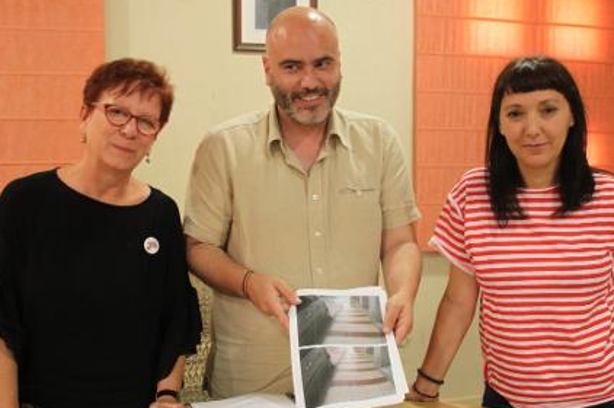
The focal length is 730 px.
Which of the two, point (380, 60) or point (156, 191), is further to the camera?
point (380, 60)

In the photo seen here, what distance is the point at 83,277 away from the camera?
1.59 meters

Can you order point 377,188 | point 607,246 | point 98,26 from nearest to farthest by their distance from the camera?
point 607,246, point 377,188, point 98,26

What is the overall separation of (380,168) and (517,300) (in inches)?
22.0

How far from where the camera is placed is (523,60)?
164 centimetres

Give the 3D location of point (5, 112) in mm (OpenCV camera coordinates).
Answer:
(-1250, -376, 3084)

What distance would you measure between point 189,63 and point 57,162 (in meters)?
0.73

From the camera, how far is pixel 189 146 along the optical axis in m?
3.38

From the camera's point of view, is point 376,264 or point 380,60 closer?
point 376,264

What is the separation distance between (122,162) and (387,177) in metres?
0.71

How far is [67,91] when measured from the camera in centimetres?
314

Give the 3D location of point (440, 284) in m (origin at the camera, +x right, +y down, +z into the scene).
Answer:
(0.69, 0.42, 3.73)

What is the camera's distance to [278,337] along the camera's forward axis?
1850mm

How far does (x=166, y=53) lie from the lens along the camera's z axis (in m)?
3.32

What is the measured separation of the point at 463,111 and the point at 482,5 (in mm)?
537

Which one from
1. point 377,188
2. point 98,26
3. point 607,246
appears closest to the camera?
point 607,246

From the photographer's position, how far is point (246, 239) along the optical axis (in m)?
1.87

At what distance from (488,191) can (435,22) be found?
212cm

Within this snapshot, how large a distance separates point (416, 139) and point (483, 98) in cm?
41

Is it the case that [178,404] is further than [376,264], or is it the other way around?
[376,264]

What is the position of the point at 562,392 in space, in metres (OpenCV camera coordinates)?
(0.56, 0.41, 1.56)

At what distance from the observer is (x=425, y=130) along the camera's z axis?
3623mm

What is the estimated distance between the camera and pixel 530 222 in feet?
5.25
